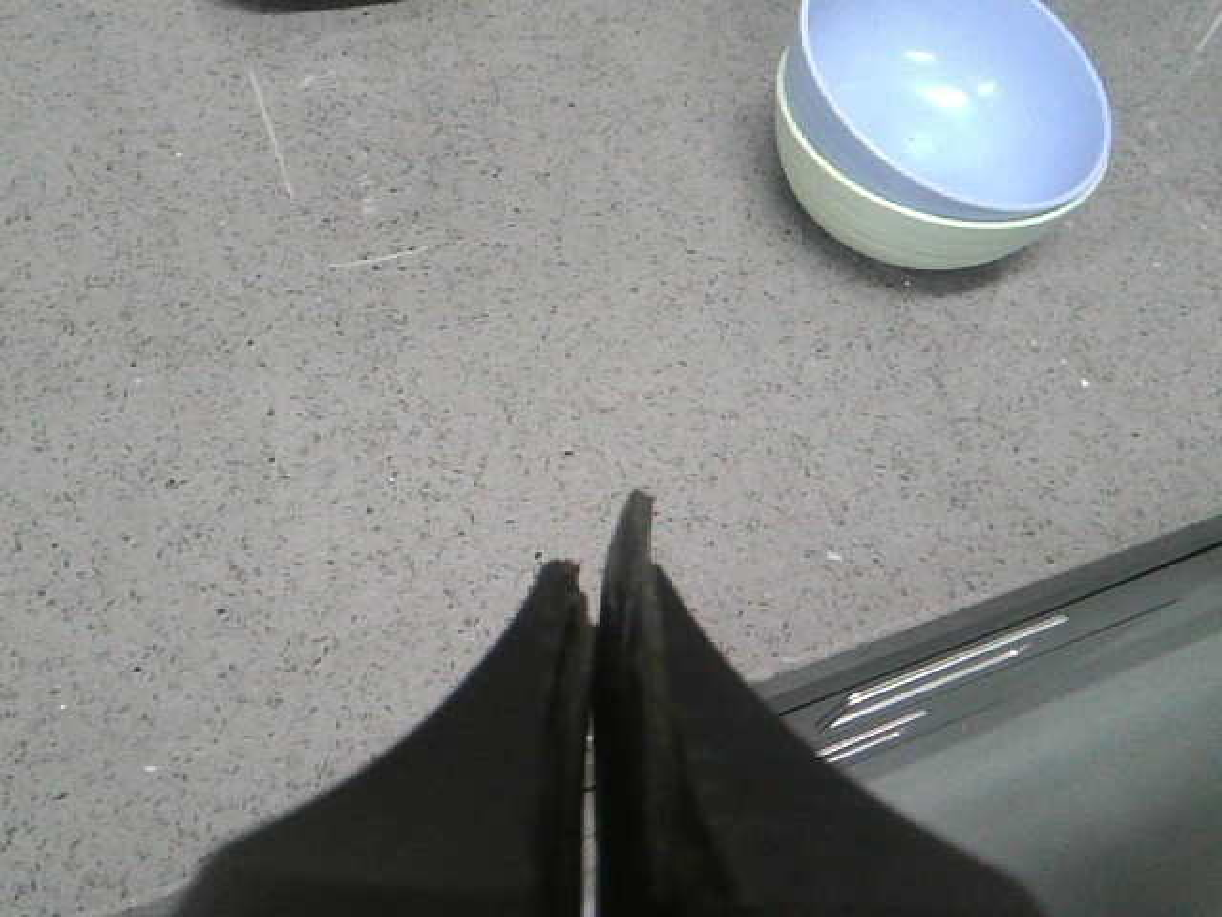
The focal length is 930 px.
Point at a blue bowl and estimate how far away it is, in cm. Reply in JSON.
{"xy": [961, 109], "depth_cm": 42.5}
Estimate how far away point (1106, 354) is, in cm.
39.0
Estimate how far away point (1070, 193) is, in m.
0.35
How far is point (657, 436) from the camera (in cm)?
35.1
